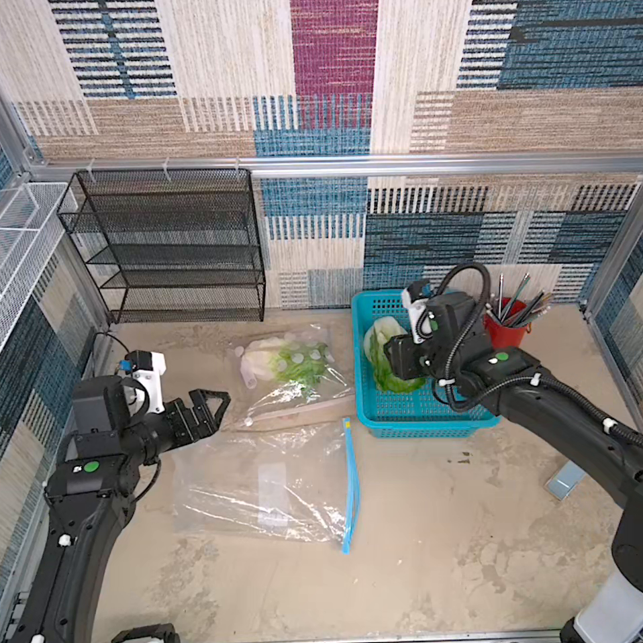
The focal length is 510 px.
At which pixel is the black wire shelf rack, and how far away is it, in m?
(150, 241), 1.114 m
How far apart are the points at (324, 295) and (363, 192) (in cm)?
29.0
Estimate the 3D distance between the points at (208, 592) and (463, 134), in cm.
91.6
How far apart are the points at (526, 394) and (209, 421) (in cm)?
40.8
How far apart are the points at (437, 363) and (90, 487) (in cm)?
46.2
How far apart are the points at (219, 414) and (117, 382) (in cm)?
15.8
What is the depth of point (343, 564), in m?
0.855
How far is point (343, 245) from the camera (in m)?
1.132
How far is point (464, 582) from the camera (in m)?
0.839
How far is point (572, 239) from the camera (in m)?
1.125
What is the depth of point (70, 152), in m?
0.944
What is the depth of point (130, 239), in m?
1.107
